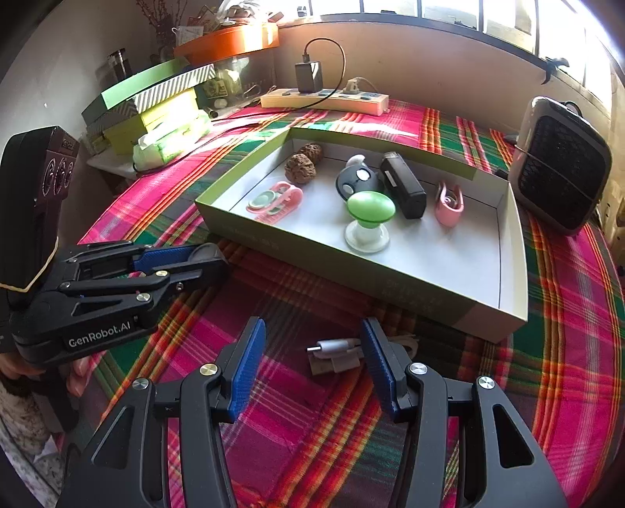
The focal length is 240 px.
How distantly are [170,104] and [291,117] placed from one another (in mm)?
256

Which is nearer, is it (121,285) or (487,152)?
(121,285)

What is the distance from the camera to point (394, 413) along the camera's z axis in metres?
0.063

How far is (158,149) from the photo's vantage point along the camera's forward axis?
0.921 ft

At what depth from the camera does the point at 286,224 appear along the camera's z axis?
193 mm

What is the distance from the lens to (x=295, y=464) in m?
0.092

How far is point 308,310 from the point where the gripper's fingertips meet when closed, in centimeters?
1.9

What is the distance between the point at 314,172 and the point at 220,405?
0.198 m

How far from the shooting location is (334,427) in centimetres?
10.4

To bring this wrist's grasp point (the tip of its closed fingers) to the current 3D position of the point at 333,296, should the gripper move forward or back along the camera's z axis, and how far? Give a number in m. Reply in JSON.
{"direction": "forward", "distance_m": 0.021}

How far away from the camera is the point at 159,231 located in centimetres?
21.2

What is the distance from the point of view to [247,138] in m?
0.319

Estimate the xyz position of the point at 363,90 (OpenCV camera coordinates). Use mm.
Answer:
(108, -354, 394)

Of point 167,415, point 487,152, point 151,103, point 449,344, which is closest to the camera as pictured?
point 167,415

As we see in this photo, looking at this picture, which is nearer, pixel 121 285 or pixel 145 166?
pixel 121 285

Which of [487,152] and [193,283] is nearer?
[193,283]

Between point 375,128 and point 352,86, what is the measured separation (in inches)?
5.76

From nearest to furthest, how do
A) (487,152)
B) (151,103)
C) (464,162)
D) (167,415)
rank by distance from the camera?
(167,415) → (464,162) → (487,152) → (151,103)

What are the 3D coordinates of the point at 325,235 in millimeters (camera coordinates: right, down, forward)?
(11, -20, 181)

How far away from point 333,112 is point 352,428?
0.431 meters

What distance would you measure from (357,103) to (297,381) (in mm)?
410

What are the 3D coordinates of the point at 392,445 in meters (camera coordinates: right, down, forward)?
(0.043, 0.095, 0.093)

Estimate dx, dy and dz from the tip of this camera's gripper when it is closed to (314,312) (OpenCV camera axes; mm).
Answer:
(1, -6, 17)

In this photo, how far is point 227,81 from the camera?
0.438 meters

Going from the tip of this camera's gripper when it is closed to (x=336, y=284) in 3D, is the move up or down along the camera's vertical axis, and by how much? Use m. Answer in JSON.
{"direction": "up", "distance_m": 0.022}

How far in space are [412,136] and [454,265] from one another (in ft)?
0.755

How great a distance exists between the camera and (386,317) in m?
0.139
